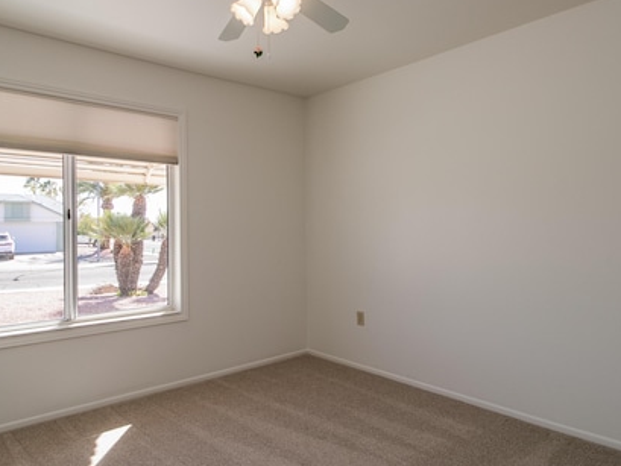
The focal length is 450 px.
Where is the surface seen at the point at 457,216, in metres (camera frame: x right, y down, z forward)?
(1.04, -0.12, 3.36)

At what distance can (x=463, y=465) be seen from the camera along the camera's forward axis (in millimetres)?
2457

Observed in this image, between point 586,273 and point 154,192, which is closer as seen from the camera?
point 586,273

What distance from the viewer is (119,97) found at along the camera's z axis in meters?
3.16

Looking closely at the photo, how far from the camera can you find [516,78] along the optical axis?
3034 mm

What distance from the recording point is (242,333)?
3922 mm

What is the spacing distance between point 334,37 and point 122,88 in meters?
1.55

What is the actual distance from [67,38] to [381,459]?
3.21m

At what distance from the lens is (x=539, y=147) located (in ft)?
9.68

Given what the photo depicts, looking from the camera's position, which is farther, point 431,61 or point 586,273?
point 431,61

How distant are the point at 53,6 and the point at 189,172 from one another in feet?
4.71

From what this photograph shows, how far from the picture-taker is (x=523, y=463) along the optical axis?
8.16ft

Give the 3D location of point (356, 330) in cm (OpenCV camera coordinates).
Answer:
(39, 85, 403)

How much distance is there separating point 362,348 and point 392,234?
1.04 metres

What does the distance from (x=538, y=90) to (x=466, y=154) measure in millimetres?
578

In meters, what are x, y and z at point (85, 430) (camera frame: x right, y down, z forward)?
(-1.40, 1.23, 2.72)

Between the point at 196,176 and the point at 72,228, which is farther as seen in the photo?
the point at 196,176

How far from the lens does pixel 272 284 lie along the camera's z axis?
4.16 meters

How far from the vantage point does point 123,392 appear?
3195 millimetres

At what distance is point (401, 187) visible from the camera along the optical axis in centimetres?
368

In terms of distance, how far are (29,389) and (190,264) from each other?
1367mm
